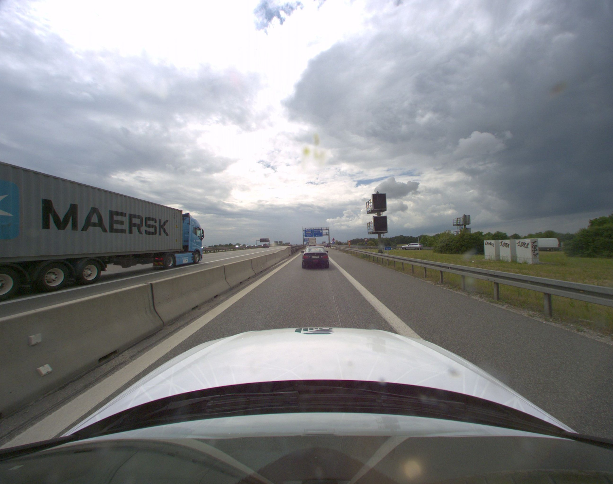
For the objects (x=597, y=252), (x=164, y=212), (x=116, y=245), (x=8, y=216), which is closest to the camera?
(x=8, y=216)

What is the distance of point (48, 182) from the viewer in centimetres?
773

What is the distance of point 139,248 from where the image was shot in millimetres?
12069

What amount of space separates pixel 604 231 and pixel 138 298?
34.4 m

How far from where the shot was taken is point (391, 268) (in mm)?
13903

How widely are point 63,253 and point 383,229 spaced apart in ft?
72.5

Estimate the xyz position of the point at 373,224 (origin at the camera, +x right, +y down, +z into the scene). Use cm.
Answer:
(629, -157, 2290)

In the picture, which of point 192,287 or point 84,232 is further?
point 84,232

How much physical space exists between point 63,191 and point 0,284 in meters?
3.43

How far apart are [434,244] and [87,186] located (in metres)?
40.5

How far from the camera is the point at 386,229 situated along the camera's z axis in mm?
22894

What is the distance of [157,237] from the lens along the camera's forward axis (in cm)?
1349

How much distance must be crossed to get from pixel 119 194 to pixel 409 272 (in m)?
14.5

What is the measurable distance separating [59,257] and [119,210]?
10.7 feet

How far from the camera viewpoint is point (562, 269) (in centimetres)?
1272

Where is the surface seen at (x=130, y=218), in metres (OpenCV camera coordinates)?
(-9.03, -1.08, 11.49)

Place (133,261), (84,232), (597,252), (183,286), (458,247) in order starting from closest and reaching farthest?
(183,286), (84,232), (133,261), (597,252), (458,247)

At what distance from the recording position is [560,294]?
14.5 feet

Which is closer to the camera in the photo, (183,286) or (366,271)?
(183,286)

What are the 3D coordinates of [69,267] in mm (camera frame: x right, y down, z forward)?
(-8857, 969, 8435)

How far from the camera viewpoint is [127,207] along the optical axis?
11.3 metres

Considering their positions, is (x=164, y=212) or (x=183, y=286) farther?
(x=164, y=212)

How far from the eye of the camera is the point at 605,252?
66.2 feet
